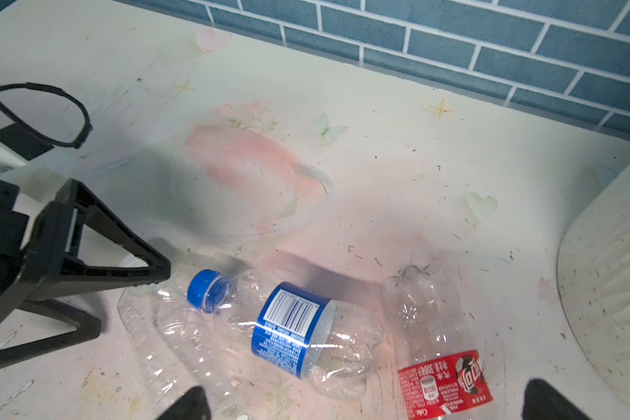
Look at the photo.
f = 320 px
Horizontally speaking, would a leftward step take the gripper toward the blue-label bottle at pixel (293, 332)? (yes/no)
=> Yes.
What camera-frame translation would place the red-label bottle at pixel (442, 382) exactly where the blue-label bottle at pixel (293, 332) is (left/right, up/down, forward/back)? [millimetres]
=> 100 left, then 25 up, then 14 forward
